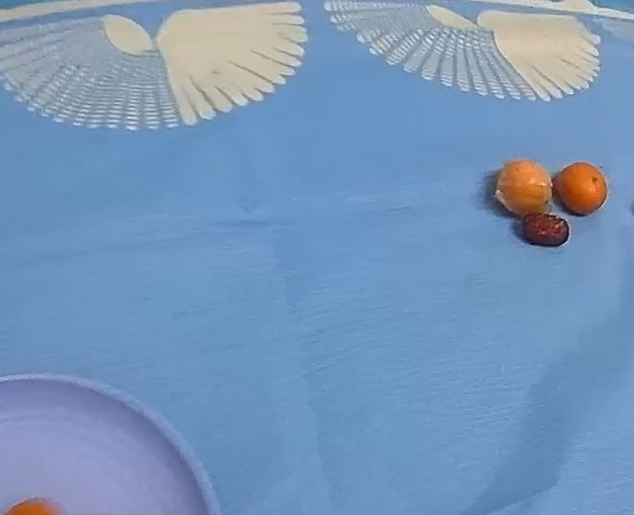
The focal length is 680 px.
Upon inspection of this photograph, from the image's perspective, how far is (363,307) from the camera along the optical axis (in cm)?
40.5

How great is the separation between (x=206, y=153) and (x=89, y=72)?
14.7 cm

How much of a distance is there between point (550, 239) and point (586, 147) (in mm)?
134

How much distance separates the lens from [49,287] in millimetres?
399

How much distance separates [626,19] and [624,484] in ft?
1.877

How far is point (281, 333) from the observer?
1.277ft

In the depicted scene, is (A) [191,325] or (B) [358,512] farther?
(A) [191,325]

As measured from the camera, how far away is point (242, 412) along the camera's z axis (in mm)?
353

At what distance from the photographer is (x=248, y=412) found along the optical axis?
0.353 m

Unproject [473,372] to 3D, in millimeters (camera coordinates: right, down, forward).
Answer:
(92, 63, 380)

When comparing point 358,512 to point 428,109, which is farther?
point 428,109

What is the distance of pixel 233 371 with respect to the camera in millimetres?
369

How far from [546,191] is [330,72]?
8.28 inches

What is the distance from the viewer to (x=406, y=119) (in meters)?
0.529

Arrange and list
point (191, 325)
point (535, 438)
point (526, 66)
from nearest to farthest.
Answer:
point (535, 438) < point (191, 325) < point (526, 66)

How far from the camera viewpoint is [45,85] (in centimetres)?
52.8

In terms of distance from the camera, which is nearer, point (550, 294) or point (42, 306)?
point (42, 306)

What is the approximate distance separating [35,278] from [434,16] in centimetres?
45.1

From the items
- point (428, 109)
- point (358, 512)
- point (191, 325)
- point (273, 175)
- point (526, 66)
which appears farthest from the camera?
point (526, 66)

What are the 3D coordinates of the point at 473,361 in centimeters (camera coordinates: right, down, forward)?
(9.2, 5.8, 38.6)

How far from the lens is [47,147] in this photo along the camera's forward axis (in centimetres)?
48.5

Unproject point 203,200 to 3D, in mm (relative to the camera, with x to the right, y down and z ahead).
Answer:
(-76, -39, 455)

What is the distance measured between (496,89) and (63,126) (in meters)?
0.363
